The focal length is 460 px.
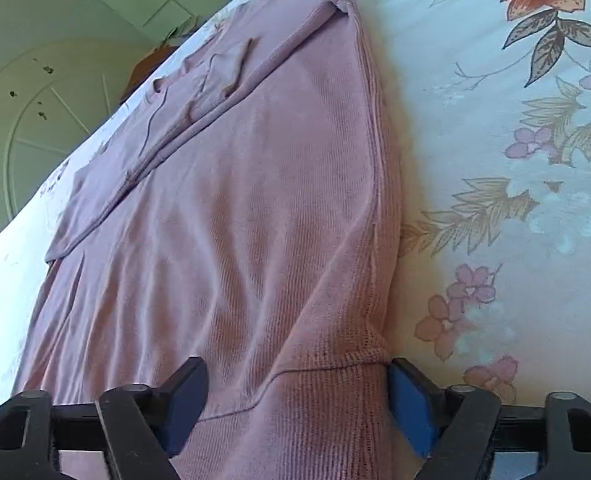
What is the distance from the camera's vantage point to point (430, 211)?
0.188 meters

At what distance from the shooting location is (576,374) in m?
0.116

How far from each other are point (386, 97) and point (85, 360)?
29.8cm

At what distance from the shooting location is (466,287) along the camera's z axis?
15.9cm

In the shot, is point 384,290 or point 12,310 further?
point 12,310

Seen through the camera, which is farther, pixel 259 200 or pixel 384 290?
pixel 259 200

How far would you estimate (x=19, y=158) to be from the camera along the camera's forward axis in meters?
1.472

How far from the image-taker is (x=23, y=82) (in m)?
1.620

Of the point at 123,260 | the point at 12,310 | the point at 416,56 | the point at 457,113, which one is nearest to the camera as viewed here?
the point at 457,113

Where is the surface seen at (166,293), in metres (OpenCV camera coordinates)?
(-0.087, 0.036, 0.305)

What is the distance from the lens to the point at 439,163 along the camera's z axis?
197 mm

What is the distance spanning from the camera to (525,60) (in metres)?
0.188

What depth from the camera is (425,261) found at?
178 mm

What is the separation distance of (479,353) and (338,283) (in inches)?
2.48

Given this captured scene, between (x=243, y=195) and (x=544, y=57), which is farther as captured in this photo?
(x=243, y=195)

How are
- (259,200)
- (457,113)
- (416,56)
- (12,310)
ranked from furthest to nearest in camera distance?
(12,310) → (259,200) → (416,56) → (457,113)

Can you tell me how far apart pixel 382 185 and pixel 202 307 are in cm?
12.8

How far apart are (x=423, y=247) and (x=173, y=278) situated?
0.609 feet

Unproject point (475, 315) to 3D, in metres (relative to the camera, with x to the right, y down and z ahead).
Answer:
(0.063, 0.026, 0.151)

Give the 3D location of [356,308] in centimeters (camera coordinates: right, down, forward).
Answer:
(2.2, 2.5, 17.0)

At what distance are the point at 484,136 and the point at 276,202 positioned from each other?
12.5 cm

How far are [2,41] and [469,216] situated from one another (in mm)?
2210

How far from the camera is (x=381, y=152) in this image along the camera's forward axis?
0.219 metres
